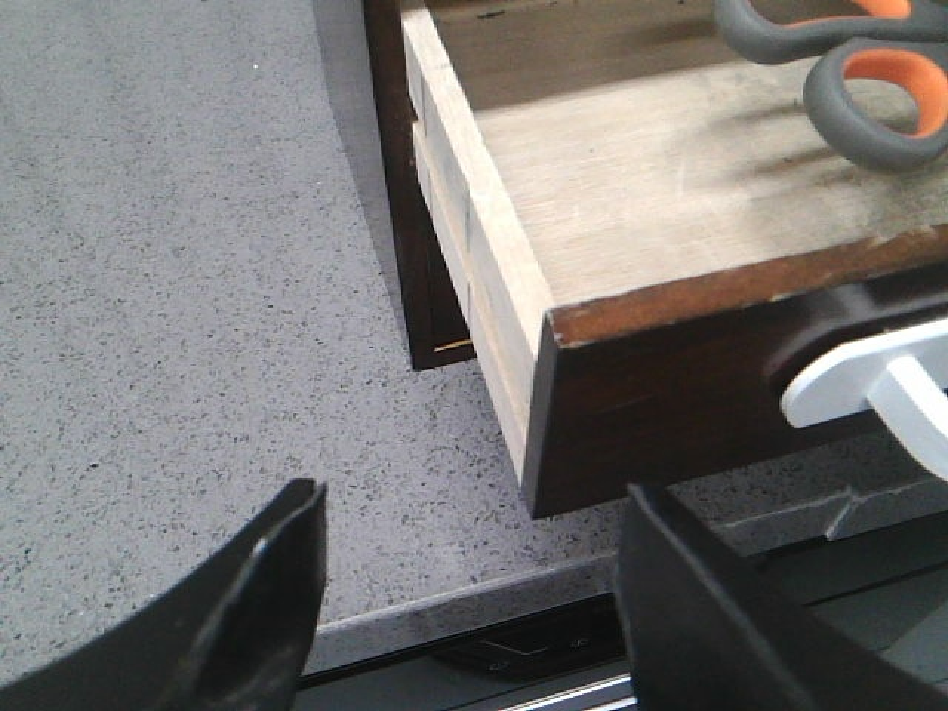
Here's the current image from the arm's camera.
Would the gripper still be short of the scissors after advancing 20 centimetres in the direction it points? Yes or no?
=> No
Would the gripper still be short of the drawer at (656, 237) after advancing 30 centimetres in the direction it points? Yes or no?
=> No
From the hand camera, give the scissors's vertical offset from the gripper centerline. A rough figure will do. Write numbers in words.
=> Seven centimetres up
